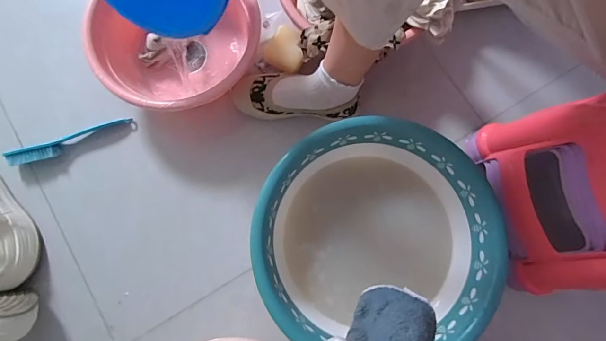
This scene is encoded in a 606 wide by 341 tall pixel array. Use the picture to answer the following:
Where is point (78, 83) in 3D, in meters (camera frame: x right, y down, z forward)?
(-0.484, -0.187, 0.750)

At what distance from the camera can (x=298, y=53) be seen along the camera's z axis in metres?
0.66

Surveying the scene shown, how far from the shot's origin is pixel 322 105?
2.078 feet

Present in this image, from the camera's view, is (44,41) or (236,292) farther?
(44,41)

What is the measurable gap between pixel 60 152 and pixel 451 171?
27.67 inches

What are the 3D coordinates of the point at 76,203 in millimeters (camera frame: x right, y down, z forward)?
(-423, 61, 650)

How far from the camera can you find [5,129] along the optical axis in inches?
27.83

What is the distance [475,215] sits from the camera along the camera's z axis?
1.823ft

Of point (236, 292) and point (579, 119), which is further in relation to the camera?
point (236, 292)

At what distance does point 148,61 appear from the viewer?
26.93 inches

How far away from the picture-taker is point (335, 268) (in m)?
0.59

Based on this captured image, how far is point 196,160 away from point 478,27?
62.4 cm

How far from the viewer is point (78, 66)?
75.3cm

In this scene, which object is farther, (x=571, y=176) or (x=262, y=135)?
(x=262, y=135)

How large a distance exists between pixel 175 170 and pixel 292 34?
343 millimetres

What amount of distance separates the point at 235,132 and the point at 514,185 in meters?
0.51

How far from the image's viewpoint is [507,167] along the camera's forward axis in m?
0.59

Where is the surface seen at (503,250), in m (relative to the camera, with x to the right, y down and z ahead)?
(0.289, 0.116, 0.519)

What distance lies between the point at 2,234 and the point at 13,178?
4.77 inches

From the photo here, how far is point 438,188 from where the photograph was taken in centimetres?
64.6

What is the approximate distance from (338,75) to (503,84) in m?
0.37

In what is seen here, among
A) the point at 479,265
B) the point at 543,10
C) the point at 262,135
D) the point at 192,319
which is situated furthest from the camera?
the point at 262,135

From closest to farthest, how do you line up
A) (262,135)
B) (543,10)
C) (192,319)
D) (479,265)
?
(543,10), (479,265), (192,319), (262,135)
